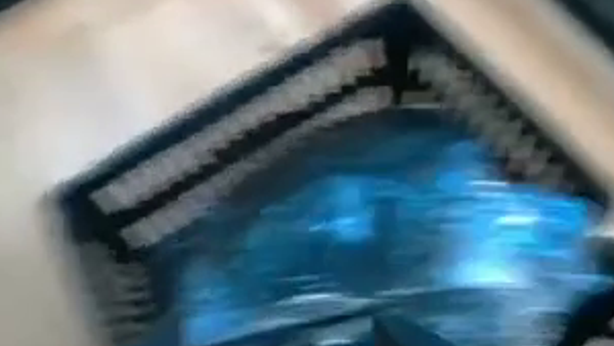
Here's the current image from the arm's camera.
Q: How far apart, point to point, are the spot at pixel column 99, row 222 and the shiny blue packet at column 396, row 256?
A: 11.1 centimetres
Q: How far is the spot at pixel column 21, row 220 away from the spot at pixel column 29, row 132?
A: 4.9 centimetres
Q: How far is the shiny blue packet at column 396, row 256 from me, looking through this camera?
A: 18.8 centimetres
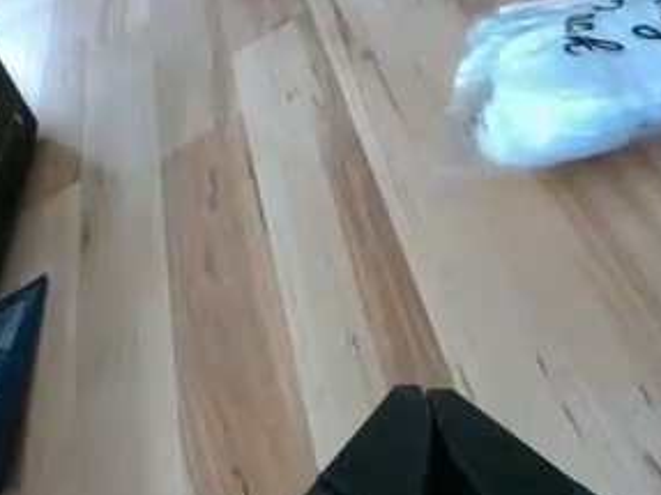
Q: How far apart, point to point, are the spot at pixel column 302, row 369 and the spot at pixel column 208, row 171?
A: 12.2 centimetres
Q: How far is the spot at pixel column 447, row 323 away from the spot at pixel column 247, row 410?
A: 6.9 centimetres
Q: How far is the spot at pixel column 302, row 369 from me, looking through this camera?
A: 23.1 centimetres
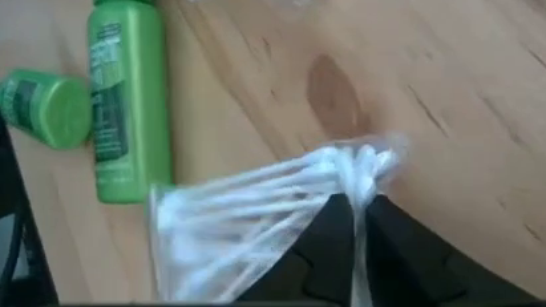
Q: How far apart, point to point, are the spot at pixel column 492, row 124 and the long green tube at column 125, row 96?
A: 13.3 centimetres
Q: How far is the spot at pixel column 96, row 40 away from the spot at pixel column 110, row 215?
A: 9.4 centimetres
Q: How far is the long green tube at column 125, row 96 from me, looking through this camera?
A: 16.9 centimetres
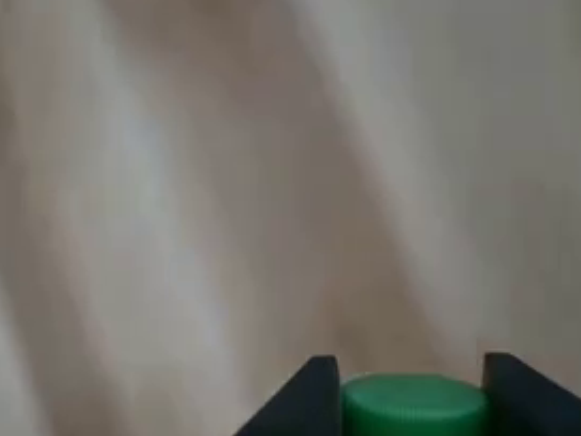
Q: How far apart, point to point, are the spot at pixel column 500, row 26 and the spot at pixel column 255, row 63?
A: 5.6 centimetres
Q: How far is the spot at pixel column 274, row 86 away from the spot at pixel column 54, row 86?
A: 4.9 centimetres
Q: How far is the spot at pixel column 255, row 63 from me, looking through this camera?
A: 16.0 centimetres
